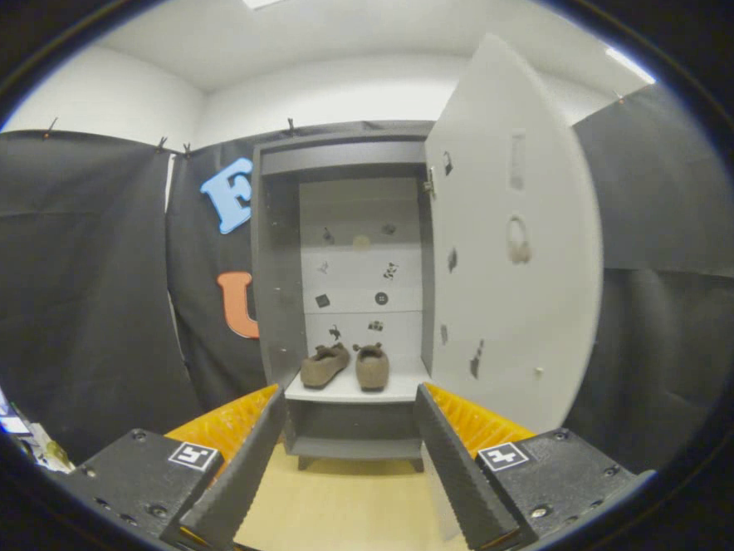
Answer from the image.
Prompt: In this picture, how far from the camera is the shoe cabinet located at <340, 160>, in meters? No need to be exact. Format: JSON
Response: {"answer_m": 0.52}

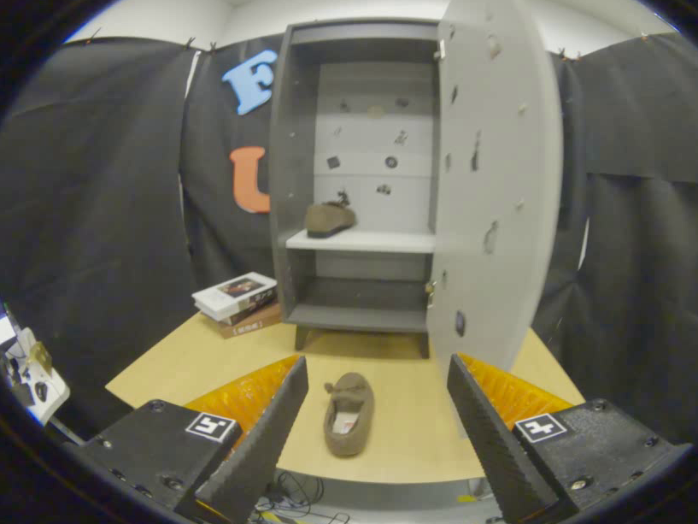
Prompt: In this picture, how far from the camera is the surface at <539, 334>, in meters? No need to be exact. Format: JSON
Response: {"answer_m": 1.15}

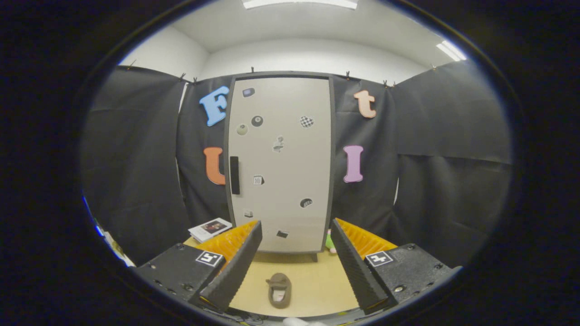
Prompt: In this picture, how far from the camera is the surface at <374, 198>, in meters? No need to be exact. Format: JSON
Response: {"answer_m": 1.10}

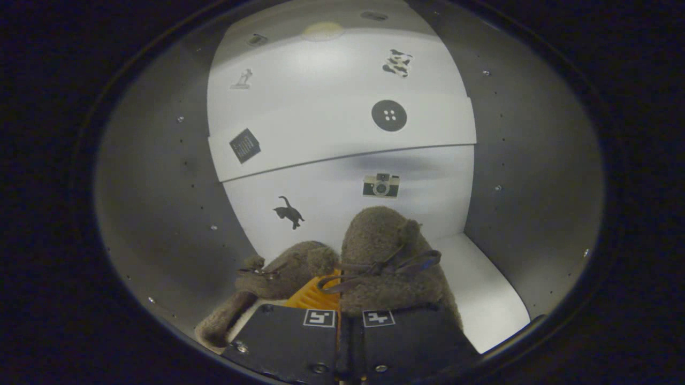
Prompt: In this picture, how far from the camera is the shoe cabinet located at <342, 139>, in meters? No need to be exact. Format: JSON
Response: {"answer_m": 0.18}

